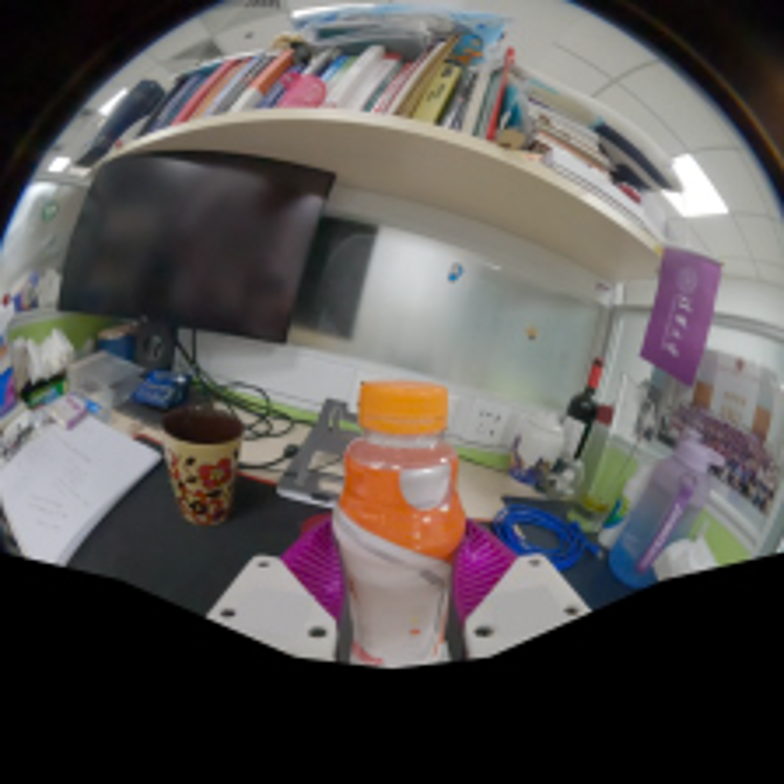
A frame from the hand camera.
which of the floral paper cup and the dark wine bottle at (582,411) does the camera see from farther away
The dark wine bottle

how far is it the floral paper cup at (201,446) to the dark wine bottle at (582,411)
Roughly 631 mm

